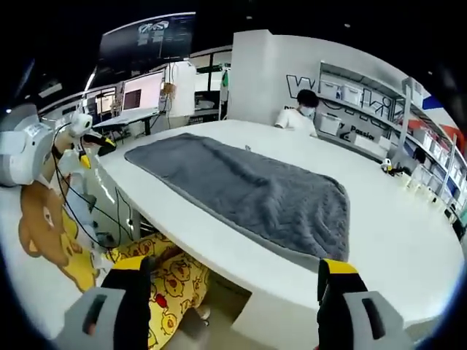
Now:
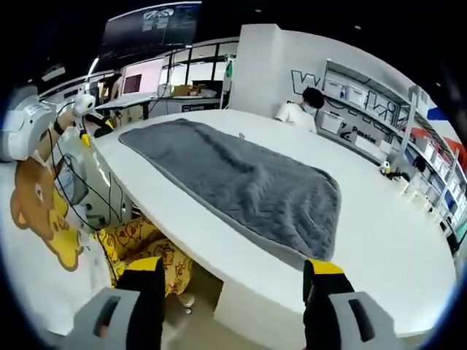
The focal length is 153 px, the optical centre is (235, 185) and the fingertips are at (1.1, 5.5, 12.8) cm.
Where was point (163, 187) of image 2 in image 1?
[182, 207]
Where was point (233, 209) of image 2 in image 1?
[255, 224]
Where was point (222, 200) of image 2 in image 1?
[243, 216]
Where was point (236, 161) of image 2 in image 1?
[249, 175]
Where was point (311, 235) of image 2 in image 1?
[328, 242]
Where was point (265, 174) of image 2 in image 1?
[278, 187]
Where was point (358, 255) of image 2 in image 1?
[370, 255]
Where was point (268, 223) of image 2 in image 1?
[289, 234]
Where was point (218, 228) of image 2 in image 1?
[244, 244]
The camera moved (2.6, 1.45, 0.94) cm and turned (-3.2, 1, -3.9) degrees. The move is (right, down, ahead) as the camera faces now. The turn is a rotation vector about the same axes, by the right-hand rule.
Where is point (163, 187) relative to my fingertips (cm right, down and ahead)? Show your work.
Match in image 1: (182, 207)
Lens distortion: too large to triangulate
Estimated depth: about 25.5 cm
Right of the camera: about -12.9 cm
Down from the camera: about 0.2 cm
From the fingertips = (right, down, depth) - fingertips = (-12.9, 0.2, 25.5) - (1.1, 5.5, 12.8) = (-14.0, -5.3, 12.7) cm
If I closed now, would that point be between the fingertips? no
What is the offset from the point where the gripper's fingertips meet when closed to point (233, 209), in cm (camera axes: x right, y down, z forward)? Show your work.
Match in image 1: (255, 224)
Lens distortion: small
Without the rotation = (255, 224) rotated by (3.2, -1, 3.9) degrees = (250, 216)
Disparity in x = 250 - 233 = 17 px
Pixels from centre = 250 - 235 = 15 px
Depth = (focal length * move right - pixels from centre * move ahead) / disparity = (153 * 2.6 - 15 * 0.94) / 17 = (397.8 - 14.1) / 17 = 383.7 / 17 = 22.6 cm
Right of the camera = (x - centre x) * depth / focal length = (233 - 235) * 22.6 / 153 = -0.3 cm
Down from the camera = (y - centre y) * depth / focal length = (209 - 185) * 22.6 / 153 = 3.5 cm
From the fingertips = (right, down, depth) - fingertips = (-0.3, 3.5, 22.6) - (1.1, 5.5, 12.8) = (-1.4, -2.0, 9.8) cm
If I closed now, would that point be between the fingertips? no
